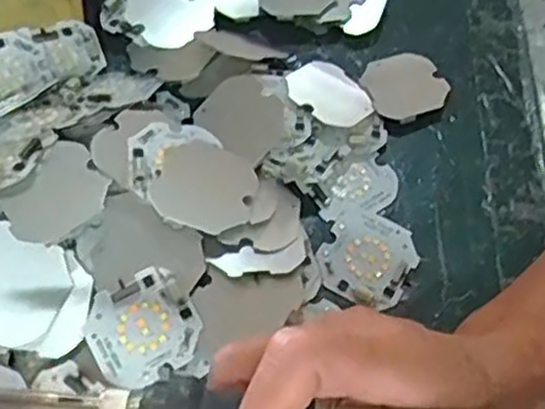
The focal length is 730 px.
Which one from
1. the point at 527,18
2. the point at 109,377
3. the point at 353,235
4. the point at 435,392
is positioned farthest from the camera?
the point at 527,18

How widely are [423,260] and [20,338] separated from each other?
0.622 ft

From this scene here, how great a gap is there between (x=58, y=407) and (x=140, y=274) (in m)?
0.124

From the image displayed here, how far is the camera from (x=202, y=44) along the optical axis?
405 millimetres

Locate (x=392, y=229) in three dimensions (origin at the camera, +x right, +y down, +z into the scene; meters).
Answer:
(0.062, 0.013, 0.374)

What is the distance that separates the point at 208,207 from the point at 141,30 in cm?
13.1

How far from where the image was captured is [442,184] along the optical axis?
387 millimetres

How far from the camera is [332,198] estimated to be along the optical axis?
38.3 centimetres

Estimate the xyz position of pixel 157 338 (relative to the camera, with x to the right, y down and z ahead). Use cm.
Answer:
(-5.1, 6.0, 34.2)

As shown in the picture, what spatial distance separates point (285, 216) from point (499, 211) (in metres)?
0.114

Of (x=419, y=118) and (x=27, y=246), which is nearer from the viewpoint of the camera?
(x=27, y=246)

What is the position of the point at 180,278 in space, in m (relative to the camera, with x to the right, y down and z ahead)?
(-0.042, 0.034, 0.350)

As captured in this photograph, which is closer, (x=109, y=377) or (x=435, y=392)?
(x=435, y=392)

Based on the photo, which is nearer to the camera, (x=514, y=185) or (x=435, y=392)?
(x=435, y=392)

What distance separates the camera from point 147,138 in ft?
1.199

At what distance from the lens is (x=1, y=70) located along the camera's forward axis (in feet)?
1.303

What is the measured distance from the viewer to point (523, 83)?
1.352ft

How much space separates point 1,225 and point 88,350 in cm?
6.7

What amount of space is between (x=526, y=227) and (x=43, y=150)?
0.242 meters

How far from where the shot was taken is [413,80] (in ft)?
1.360

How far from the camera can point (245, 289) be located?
0.352 meters

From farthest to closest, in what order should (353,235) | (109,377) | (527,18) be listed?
(527,18) > (353,235) > (109,377)

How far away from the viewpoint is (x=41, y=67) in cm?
40.7
